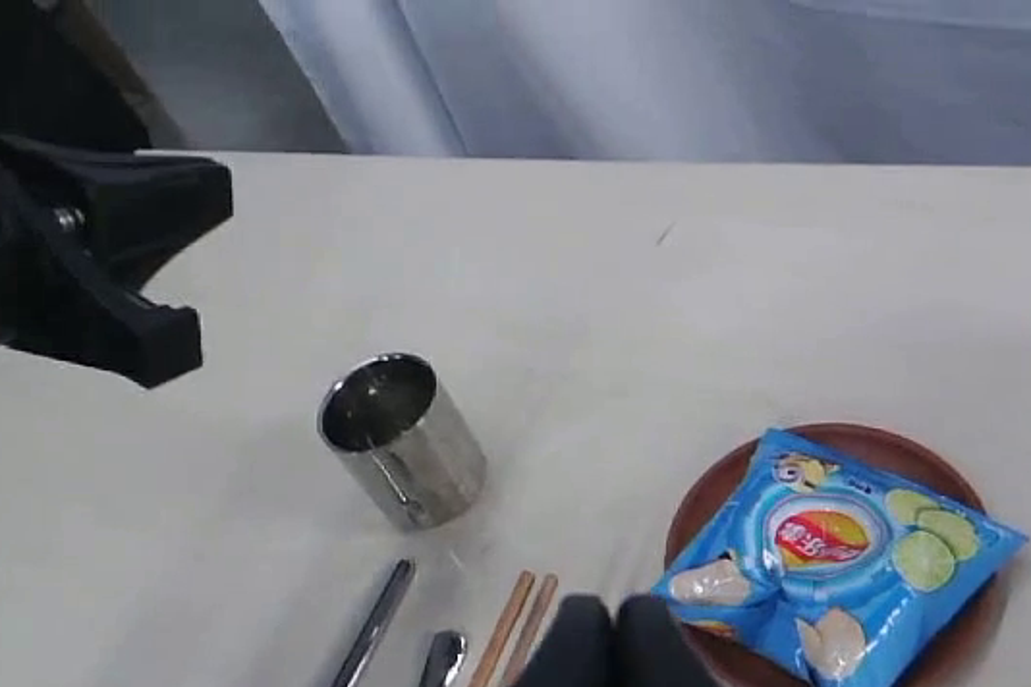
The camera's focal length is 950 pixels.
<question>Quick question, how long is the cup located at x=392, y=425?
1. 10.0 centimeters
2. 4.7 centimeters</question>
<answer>1</answer>
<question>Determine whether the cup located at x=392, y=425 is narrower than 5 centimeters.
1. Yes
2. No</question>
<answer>2</answer>
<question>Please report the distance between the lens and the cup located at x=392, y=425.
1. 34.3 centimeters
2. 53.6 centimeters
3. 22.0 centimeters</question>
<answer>2</answer>
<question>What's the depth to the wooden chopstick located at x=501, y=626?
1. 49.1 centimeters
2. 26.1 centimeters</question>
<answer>1</answer>
